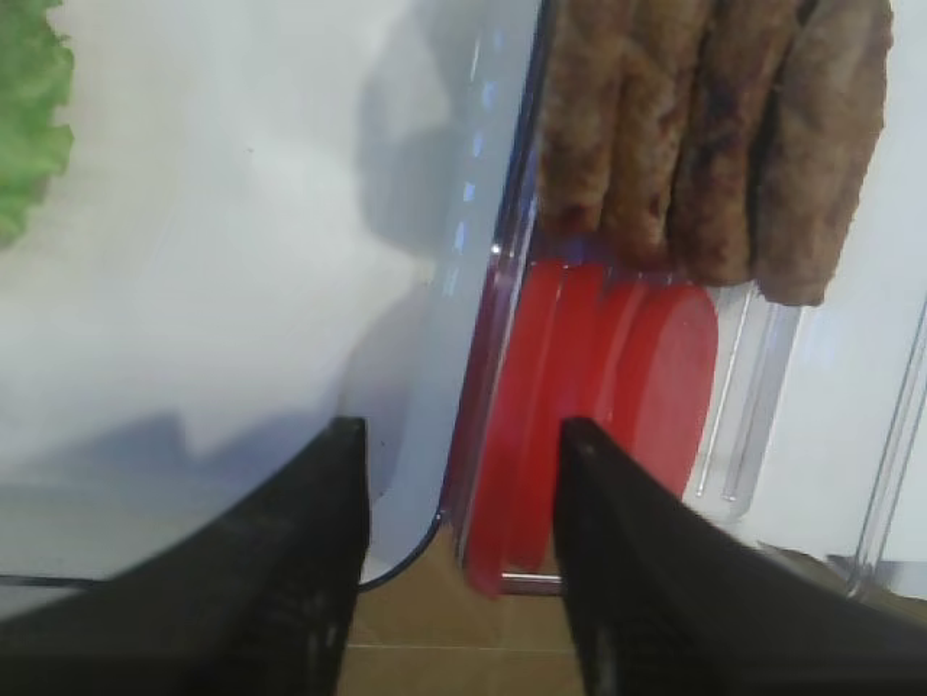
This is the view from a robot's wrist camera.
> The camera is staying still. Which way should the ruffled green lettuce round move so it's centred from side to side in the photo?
Right
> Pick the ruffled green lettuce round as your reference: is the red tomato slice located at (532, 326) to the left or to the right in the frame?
Right
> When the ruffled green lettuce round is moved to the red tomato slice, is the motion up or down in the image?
Down
